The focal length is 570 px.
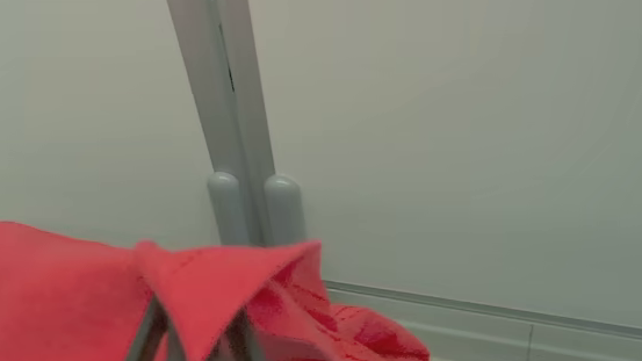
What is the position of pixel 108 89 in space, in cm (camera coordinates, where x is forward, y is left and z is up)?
(61.4, 23.1, 10.3)

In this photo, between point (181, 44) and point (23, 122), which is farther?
point (23, 122)

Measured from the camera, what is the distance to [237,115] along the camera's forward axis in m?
0.602

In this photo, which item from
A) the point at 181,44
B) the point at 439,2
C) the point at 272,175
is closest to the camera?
the point at 439,2

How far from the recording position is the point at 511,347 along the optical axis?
0.654m

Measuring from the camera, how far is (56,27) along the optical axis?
0.576m

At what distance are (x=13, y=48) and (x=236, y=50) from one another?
0.882 feet

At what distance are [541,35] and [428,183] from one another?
16.7 centimetres

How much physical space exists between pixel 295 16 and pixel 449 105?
5.94 inches

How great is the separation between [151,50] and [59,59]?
4.68 inches

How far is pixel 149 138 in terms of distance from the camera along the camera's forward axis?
64.6 centimetres

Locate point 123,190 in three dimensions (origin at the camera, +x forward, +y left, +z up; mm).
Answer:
(712, 250, -11)

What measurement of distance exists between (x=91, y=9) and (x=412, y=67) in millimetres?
310

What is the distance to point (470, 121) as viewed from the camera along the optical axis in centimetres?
54.5

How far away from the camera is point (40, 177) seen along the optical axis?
73.2cm

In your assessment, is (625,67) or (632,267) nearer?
(625,67)

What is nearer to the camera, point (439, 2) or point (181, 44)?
point (439, 2)

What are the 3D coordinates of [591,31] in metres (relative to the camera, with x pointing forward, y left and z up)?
(0.477, -0.186, 0.103)

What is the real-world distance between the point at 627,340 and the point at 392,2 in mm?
413

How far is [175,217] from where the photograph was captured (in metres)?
0.722

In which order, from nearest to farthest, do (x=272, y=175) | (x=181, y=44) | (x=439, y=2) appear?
1. (x=439, y=2)
2. (x=181, y=44)
3. (x=272, y=175)

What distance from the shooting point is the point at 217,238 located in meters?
0.726

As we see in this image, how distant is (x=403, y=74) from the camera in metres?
0.530
